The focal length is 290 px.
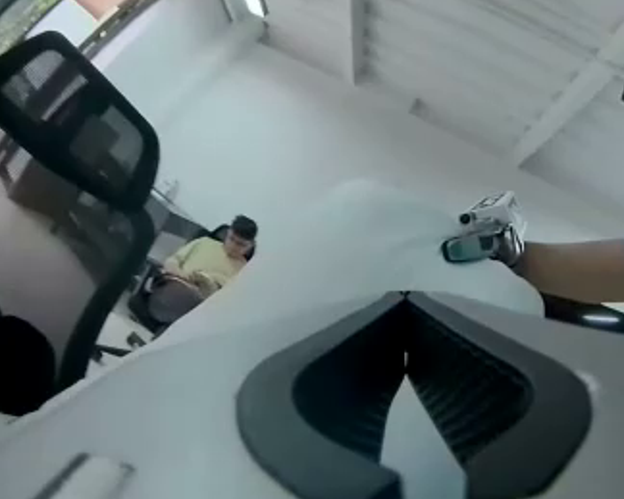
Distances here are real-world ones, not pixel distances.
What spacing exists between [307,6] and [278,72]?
843 millimetres

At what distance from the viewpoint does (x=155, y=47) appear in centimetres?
232.2

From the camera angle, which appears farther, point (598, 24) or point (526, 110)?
point (526, 110)

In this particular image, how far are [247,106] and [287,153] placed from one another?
2.252 feet

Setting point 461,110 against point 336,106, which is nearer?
point 461,110

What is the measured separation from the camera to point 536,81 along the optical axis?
1304 millimetres

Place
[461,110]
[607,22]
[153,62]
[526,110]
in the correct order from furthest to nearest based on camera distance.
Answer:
[153,62] > [461,110] > [526,110] > [607,22]

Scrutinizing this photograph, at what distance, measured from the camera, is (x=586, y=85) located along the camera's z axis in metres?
1.018

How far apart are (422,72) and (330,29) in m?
0.935

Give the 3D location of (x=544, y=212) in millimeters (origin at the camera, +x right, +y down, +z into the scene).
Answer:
(2106, -216, 2140)

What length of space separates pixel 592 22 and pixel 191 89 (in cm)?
337.9

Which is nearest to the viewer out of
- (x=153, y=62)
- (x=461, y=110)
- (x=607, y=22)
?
(x=607, y=22)

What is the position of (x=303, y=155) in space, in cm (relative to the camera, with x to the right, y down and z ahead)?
(-10.1, -81.2, 252.9)

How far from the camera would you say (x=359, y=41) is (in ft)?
6.357

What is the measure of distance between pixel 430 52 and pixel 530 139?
109.0 centimetres

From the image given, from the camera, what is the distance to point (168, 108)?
267.0cm

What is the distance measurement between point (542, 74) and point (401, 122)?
55.76 inches

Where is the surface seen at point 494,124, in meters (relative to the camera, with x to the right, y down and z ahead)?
(1.467, -0.982, 1.906)

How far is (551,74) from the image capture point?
1.173 metres

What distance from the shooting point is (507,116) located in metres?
1.748

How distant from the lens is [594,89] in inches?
37.33

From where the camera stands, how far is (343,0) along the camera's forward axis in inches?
60.52

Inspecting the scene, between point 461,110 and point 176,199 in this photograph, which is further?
point 176,199
